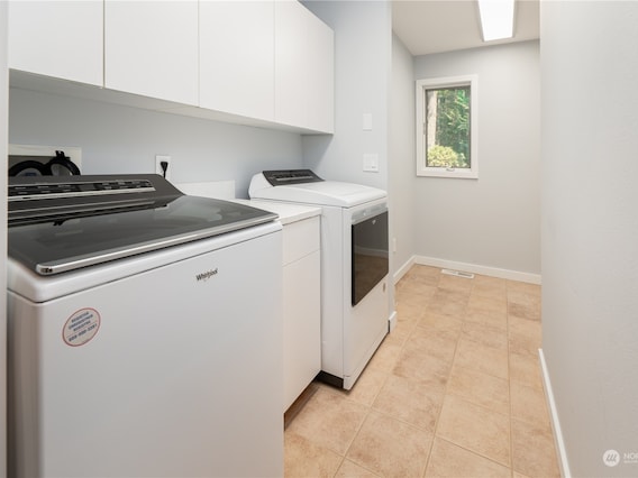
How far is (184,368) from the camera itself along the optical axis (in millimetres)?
797

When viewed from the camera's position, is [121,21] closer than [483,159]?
Yes

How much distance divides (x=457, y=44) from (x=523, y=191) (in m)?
1.63

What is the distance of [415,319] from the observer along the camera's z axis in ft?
8.78

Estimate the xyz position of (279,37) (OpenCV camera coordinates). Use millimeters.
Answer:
(-209, -1062, 1778)

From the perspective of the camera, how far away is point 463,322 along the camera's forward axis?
2606 mm

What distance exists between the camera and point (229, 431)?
37.0 inches

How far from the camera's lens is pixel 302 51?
6.54 feet

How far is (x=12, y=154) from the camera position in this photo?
105cm

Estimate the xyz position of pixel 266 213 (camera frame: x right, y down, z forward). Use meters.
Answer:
(-0.17, -0.08, 1.13)

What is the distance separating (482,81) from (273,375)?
3.66m

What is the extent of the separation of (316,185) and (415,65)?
2.62m

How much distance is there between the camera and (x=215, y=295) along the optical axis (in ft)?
2.86

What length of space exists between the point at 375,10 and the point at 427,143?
2020mm

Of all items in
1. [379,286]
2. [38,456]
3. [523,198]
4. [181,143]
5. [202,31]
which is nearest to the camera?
[38,456]

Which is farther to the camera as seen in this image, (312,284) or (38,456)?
(312,284)

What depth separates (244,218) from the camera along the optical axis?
1040 millimetres

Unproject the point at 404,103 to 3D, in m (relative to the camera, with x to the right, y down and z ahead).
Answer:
(0.92, -1.44, 3.56)

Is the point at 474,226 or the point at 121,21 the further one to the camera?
the point at 474,226

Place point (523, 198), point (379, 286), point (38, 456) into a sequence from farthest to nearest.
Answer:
point (523, 198) → point (379, 286) → point (38, 456)

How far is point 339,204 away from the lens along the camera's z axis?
66.6 inches

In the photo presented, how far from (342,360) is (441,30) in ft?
9.88

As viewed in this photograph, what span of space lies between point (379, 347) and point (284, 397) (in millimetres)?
919
